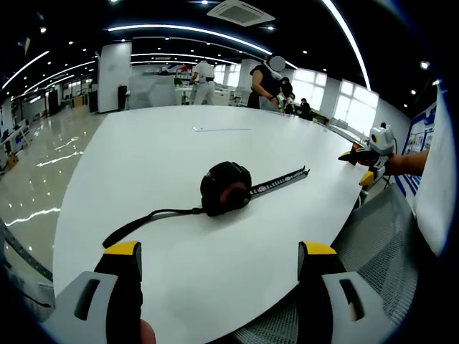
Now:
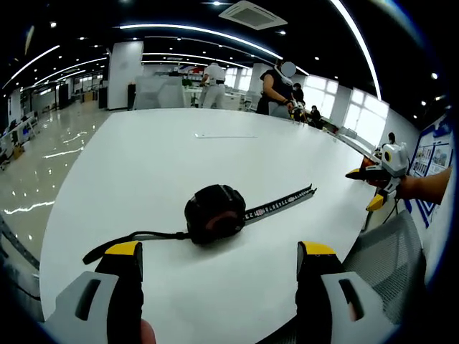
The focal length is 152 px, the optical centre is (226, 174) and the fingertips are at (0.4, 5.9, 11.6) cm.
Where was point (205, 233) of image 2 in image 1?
[217, 207]
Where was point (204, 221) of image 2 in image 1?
[219, 192]
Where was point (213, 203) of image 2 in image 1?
[226, 176]
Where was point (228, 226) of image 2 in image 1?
[238, 198]
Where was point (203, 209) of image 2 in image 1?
[217, 182]
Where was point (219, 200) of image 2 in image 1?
[230, 172]
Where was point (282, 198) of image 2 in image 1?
[279, 177]
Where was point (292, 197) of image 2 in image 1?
[288, 176]
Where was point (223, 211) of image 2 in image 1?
[235, 182]
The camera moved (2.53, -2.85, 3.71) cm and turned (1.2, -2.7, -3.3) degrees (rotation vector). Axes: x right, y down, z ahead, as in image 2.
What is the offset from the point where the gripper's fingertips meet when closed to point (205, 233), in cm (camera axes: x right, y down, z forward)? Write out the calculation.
In image 1: (217, 207)
Lens distortion: too large to triangulate
Depth ~ 19.1 cm
Right of the camera ~ -2.8 cm
Down from the camera ~ 7.9 cm
Offset = (right, down, depth) - fingertips = (-2.8, 7.9, 19.1) - (0.4, 5.9, 11.6) = (-3.2, 2.0, 7.5) cm
Is that point where the fingertips would close? no
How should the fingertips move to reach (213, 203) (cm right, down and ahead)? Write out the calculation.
In image 1: (226, 176)
Lens distortion: small
Without the rotation = (226, 176) rotated by (-1.2, 2.7, 3.3) degrees = (233, 179)
Parallax in y = 179 - 203 = -24 px
Pixels from centre = 179 - 174 = 5 px
Depth = (focal length * move down - pixels from centre * move ahead) / parallax = (152 * (-2.85) - 5 * 3.71) / (-24) = (-433.2 - 18.55) / (-24) = -451.75 / (-24) = 18.8 cm
Right of the camera = (x - centre x) * depth / focal length = (213 - 226) * 18.8 / 152 = -1.6 cm
Down from the camera = (y - centre y) * depth / focal length = (203 - 174) * 18.8 / 152 = 3.6 cm
Offset = (right, down, depth) - fingertips = (-1.6, 3.6, 18.8) - (0.4, 5.9, 11.6) = (-2.0, -2.3, 7.2) cm
Is that point where the fingertips would close? no
